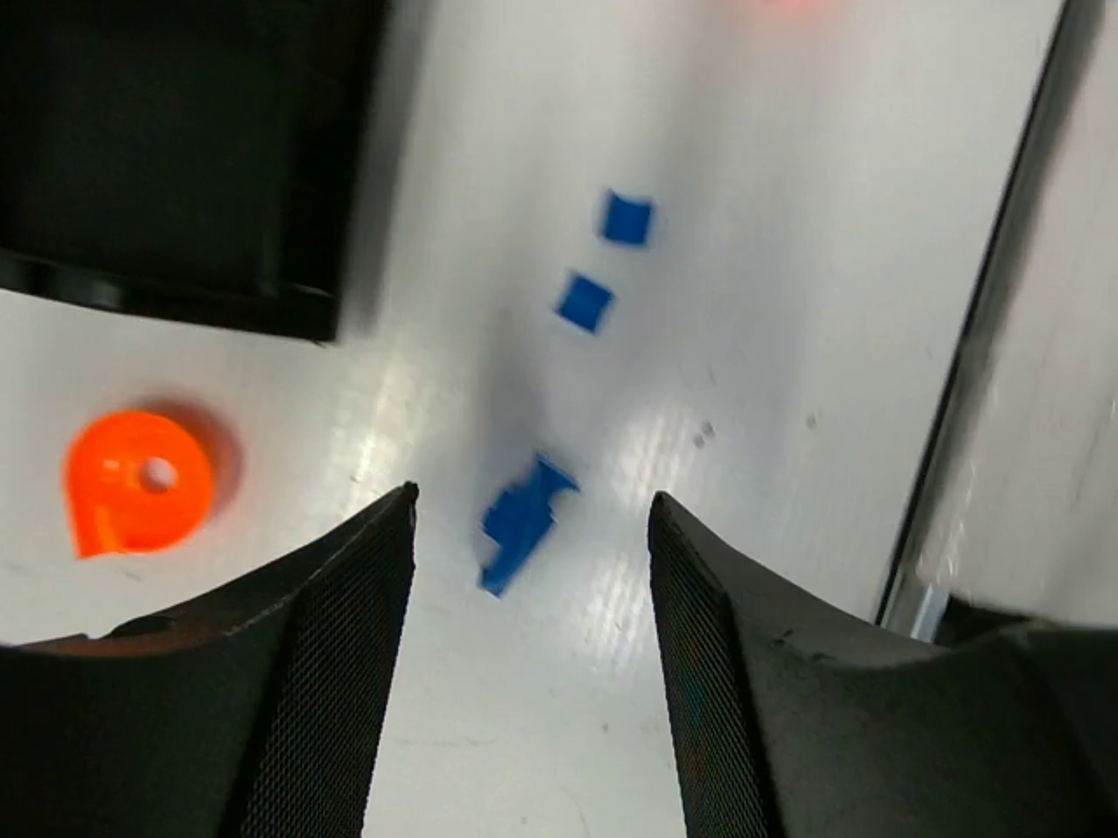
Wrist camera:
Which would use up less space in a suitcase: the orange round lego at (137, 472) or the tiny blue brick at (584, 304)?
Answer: the tiny blue brick
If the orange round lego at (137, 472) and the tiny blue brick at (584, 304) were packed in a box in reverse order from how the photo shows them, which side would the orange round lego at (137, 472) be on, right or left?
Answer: right
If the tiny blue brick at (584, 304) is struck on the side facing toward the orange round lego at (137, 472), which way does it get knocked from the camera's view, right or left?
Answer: right
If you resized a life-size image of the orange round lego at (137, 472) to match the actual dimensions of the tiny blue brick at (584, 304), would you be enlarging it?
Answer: no
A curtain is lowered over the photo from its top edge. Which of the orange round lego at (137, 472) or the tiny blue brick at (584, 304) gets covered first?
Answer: the tiny blue brick
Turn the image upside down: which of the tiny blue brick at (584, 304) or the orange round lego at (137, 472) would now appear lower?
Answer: the tiny blue brick
